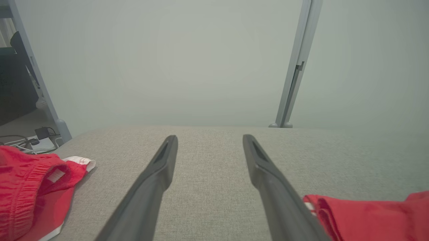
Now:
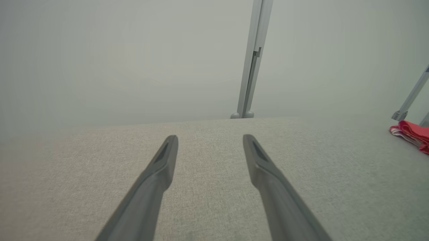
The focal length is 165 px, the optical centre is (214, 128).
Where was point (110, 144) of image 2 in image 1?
hidden
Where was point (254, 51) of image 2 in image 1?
[297, 65]
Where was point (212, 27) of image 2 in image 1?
[258, 44]
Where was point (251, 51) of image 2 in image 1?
[294, 65]
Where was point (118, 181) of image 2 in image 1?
[184, 167]
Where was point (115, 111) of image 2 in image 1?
[167, 114]
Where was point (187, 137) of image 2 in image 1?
[235, 139]
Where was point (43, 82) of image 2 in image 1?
[115, 87]
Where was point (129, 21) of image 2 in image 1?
[188, 39]
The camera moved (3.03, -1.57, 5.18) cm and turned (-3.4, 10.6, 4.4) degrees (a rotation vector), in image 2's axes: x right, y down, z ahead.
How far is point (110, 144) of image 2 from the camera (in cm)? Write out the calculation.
In image 1: hidden, so can't triangulate
Estimated depth ~ 28.9 cm
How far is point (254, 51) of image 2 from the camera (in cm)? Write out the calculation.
In image 1: (297, 65)
Lens distortion: small
With the camera's turn undone = (297, 65) rotated by (3.4, -10.6, -4.4) degrees = (258, 53)
Disparity in x = 258 - 254 = 4 px, too small to triangulate
Estimated depth ~ 61.0 cm
